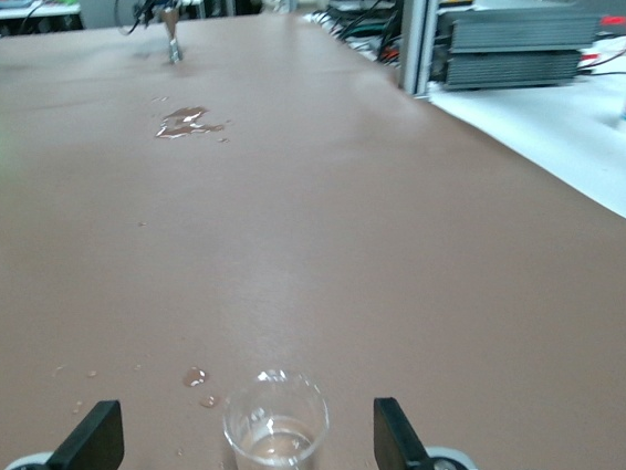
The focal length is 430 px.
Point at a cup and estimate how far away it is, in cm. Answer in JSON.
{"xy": [277, 418], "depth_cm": 26.7}
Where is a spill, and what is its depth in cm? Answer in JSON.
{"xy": [178, 124], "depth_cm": 70.8}
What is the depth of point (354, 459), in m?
0.24
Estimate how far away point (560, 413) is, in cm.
25.9
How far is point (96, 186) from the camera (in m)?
0.54
